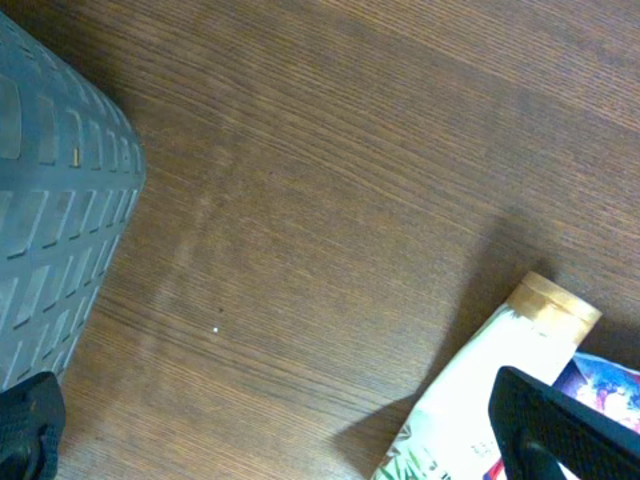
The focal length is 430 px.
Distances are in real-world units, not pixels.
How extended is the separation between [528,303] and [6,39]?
0.985ft

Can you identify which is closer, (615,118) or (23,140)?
(23,140)

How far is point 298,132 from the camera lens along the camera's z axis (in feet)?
0.995

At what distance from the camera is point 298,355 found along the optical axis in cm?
32.0

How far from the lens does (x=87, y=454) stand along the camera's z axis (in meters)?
0.322

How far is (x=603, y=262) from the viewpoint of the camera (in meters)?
0.321

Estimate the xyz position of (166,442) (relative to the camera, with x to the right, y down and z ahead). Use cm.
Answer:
(-11.9, 15.6, 32.3)

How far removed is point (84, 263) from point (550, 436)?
21.5 centimetres

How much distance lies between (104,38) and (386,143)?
0.211 metres

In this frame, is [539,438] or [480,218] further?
[480,218]

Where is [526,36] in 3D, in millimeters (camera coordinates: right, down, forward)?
(138, -137, 303)

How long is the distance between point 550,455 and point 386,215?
0.783 ft

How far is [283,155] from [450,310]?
16.3 cm

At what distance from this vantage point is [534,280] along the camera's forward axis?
0.294m

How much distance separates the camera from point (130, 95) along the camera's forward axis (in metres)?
0.295

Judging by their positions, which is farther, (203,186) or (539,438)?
(203,186)

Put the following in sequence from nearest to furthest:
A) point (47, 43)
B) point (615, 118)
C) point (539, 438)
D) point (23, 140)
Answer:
1. point (539, 438)
2. point (23, 140)
3. point (47, 43)
4. point (615, 118)

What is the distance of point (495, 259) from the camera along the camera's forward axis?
0.318 metres

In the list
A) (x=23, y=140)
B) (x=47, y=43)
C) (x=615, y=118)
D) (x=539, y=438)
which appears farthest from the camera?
(x=615, y=118)

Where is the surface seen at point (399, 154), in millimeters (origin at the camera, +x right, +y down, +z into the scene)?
(54, -60, 308)

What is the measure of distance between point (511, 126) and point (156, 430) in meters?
0.341

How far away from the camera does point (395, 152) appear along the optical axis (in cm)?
30.7

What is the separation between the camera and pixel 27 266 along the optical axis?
0.497 ft
